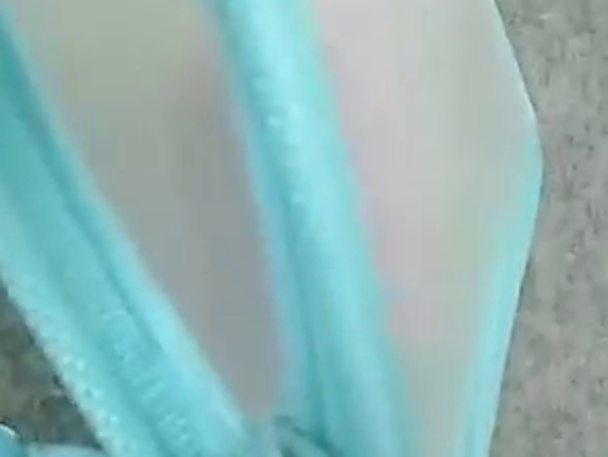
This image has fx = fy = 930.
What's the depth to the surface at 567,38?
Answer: I'd estimate 11.7 inches.
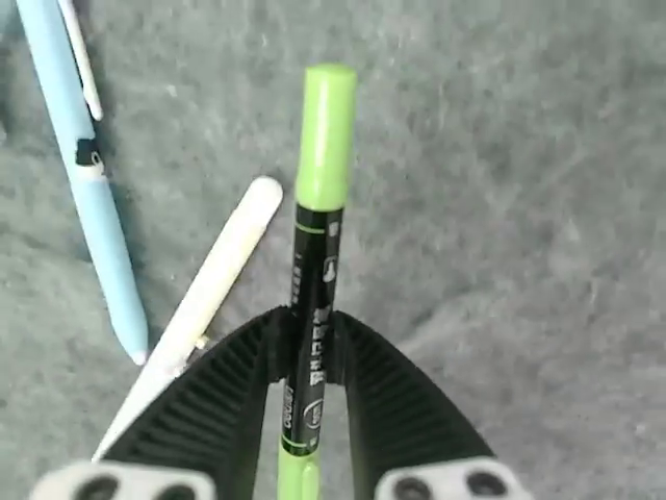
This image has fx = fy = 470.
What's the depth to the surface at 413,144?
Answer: I'd estimate 6.1 inches.
